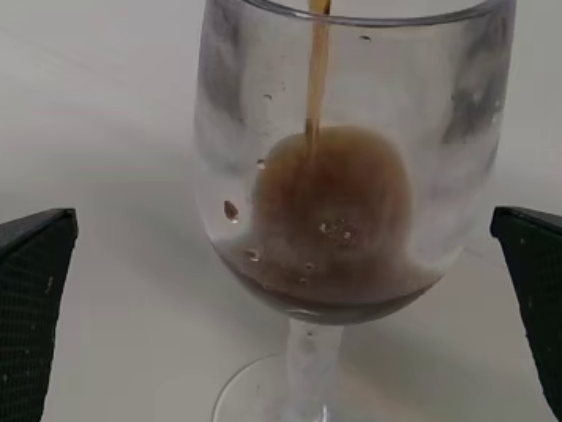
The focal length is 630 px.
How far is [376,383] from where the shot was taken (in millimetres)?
241

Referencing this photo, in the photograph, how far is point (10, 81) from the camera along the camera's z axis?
383mm

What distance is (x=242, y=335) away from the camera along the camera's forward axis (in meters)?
0.25

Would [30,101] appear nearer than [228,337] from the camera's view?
No

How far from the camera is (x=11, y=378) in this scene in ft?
0.23

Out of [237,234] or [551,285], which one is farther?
[237,234]

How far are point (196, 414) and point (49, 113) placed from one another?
0.710 feet

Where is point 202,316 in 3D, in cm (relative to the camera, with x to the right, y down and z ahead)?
(-3.3, 4.3, 25.7)

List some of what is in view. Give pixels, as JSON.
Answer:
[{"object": "wine glass", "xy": [344, 185]}]

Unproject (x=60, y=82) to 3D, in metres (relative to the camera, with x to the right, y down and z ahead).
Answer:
(-0.142, -0.083, 0.384)

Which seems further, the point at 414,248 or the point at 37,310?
the point at 414,248

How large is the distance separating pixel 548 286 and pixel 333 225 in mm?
54

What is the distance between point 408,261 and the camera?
0.14 meters

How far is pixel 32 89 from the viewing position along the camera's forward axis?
378 millimetres

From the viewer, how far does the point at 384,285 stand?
146 mm

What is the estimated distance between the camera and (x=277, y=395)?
9.25 inches

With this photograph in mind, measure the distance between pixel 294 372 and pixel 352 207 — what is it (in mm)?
112

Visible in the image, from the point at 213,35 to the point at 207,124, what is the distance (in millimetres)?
21
